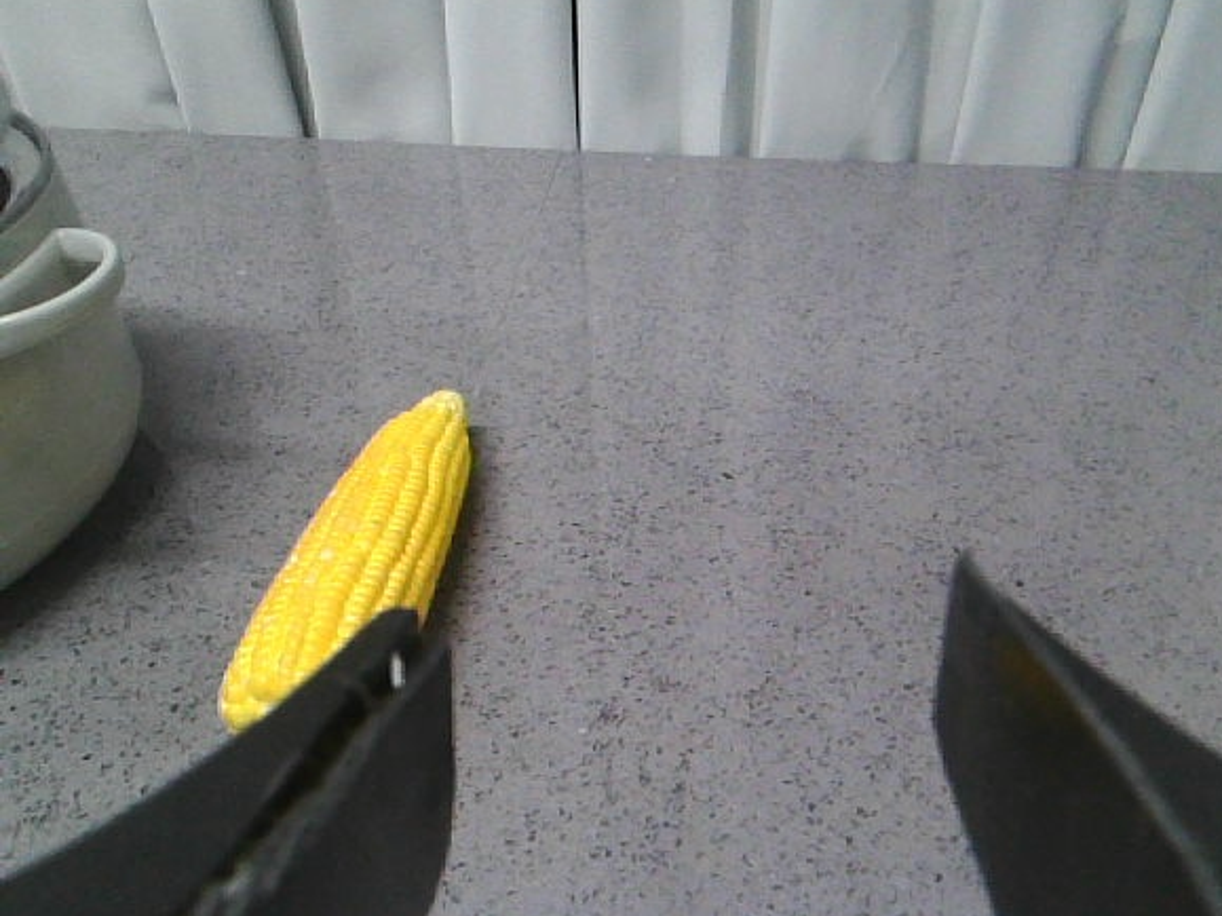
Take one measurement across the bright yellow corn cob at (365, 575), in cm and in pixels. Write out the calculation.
True size ~ 4.9 cm
Edge pixels: (303, 536), (425, 612)
Size in the image = sqrt((425 - 303)**2 + (612 - 536)**2) = 144 px
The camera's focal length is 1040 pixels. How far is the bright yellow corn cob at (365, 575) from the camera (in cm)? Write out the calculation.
Depth = focal length * true size / size in the image = 1040 * 4.9 / 144 = 35.4 cm
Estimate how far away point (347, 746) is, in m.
0.087
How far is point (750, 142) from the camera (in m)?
0.760
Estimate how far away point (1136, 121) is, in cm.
72.8
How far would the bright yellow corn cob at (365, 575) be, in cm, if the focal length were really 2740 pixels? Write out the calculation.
Depth = focal length * true size / size in the image = 2740 * 4.9 / 144 = 93.2 cm
